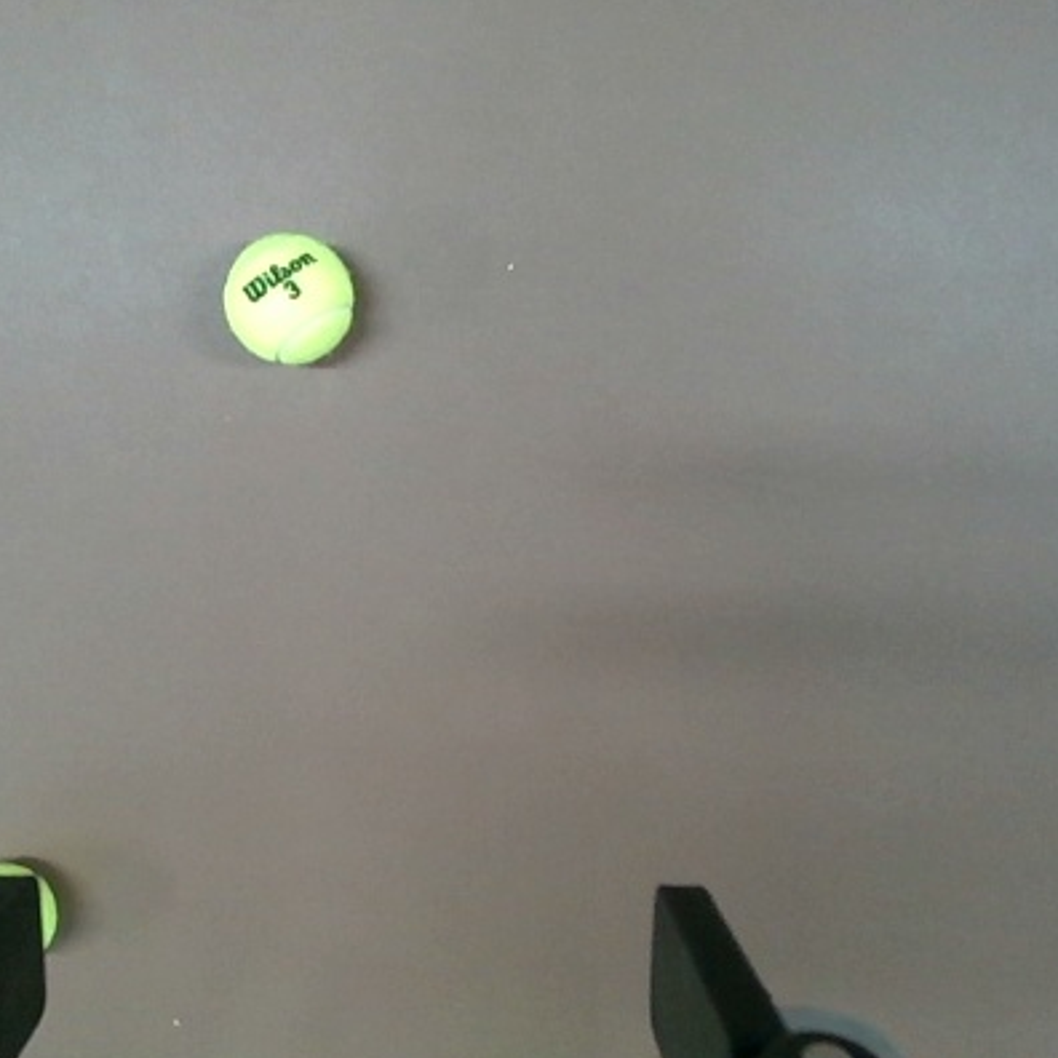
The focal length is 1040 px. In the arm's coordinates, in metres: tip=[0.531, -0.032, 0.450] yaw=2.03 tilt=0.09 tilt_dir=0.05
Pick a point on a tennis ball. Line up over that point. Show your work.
Tennis ball: at (289, 284)
Where the gripper would land: (423, 525)
Error right in the picture ≈ -0.066 m
Error up in the picture ≈ 0.137 m
Picture right, in the arm's axes = (cos(yaw), sin(yaw)) = (cos(2.03), sin(2.03)) = (-0.443, 0.896)
Picture up, in the arm's axes = (-sin(yaw), cos(yaw)) = (-0.896, -0.443)
Move = error right * picture right + error up * picture up = -0.066 * (-0.443, 0.896) + 0.137 * (-0.896, -0.443) = (-0.094, -0.120) m
Target = tip + move = (0.531, -0.032) + (-0.094, -0.120) = (0.437, -0.152) m
Length of the move = sqrt((-0.094)^2 + (-0.120)^2) = 0.152 m
Lined up to begin with (within 0.02 m)? 0.152 >= 0.02, so no
